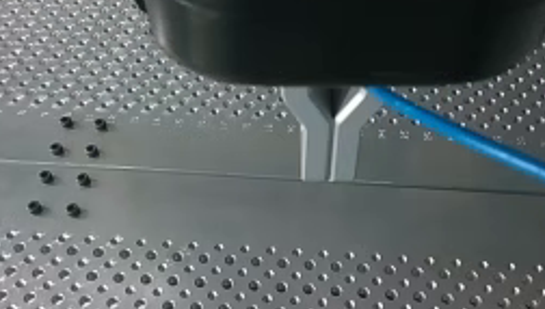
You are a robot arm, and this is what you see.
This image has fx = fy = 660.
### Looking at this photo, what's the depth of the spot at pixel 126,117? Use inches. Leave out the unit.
23.0

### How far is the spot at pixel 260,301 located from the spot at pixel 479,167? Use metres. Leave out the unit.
0.220

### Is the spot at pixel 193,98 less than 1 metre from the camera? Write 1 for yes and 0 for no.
1

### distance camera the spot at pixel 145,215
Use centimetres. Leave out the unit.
52.0

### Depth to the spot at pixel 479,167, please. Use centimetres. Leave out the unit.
55.2

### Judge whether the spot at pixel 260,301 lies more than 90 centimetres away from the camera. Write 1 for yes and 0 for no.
0

